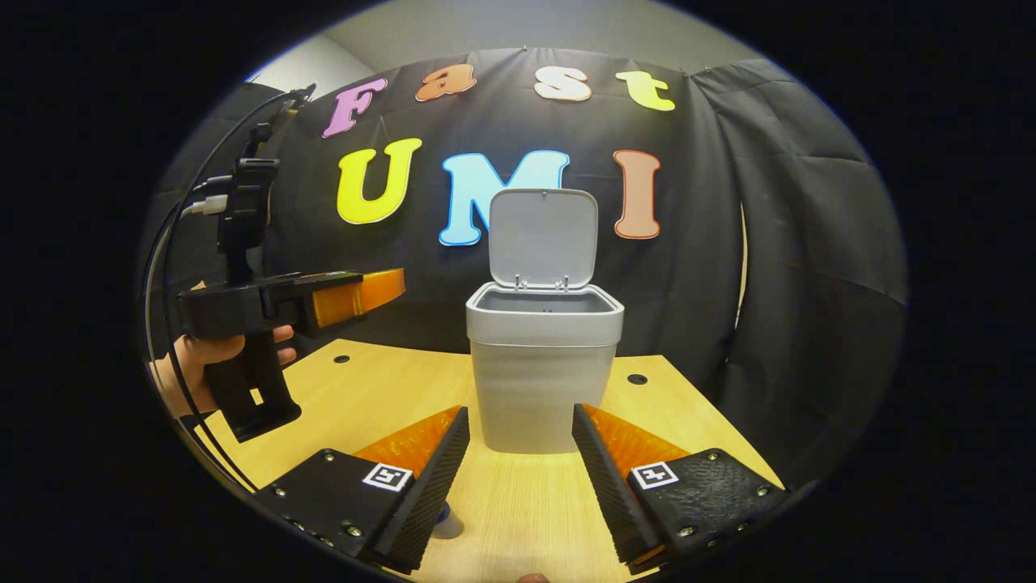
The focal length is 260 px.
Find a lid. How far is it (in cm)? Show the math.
Pixel: (541, 217)
Endpoints: (489, 238), (596, 238)
Size in the image = 596 − 489 = 107 px
True size ≈ 19.2 cm
Depth = focal length × true size ÷ size in the image = 260 × 19.2 ÷ 107 = 46.7 cm
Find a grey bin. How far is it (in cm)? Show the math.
Pixel: (545, 318)
Endpoints: (466, 321), (622, 321)
Size in the image = 622 − 466 = 156 px
True size ≈ 17.2 cm
Depth = focal length × true size ÷ size in the image = 260 × 17.2 ÷ 156 = 28.7 cm
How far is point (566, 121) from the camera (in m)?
0.572
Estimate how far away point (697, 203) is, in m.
0.609
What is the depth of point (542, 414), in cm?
30.7
